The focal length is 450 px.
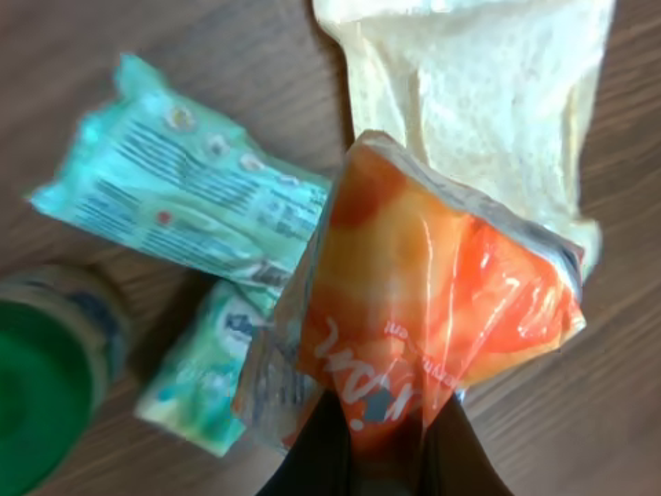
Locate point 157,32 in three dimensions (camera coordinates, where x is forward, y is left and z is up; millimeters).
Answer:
(210, 79, 99)

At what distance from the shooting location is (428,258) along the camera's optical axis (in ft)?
0.23

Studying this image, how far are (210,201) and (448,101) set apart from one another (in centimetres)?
12.2

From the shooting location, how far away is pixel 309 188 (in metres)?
0.21

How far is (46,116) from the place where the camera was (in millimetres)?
210

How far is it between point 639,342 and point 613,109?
158mm

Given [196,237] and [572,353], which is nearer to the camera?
[196,237]

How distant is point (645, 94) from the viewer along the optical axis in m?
0.26

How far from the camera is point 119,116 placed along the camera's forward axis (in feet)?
0.60

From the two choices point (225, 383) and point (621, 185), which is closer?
point (225, 383)

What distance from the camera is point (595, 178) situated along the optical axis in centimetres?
26.0

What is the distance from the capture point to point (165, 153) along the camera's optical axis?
188mm

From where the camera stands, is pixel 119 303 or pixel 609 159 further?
pixel 609 159

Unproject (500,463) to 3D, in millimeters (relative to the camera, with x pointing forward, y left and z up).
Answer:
(289, -114, -144)

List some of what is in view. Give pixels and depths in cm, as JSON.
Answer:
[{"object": "smaller teal packet", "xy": [204, 380], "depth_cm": 21.6}, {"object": "orange packet", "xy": [431, 296], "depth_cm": 7.0}, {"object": "green-lidded jar", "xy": [4, 380], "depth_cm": 14.9}, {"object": "larger teal packet", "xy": [185, 207], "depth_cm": 19.8}]

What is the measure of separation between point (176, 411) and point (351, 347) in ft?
0.58

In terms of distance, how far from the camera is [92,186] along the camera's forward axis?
0.616 feet

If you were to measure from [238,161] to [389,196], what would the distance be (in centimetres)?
13.9
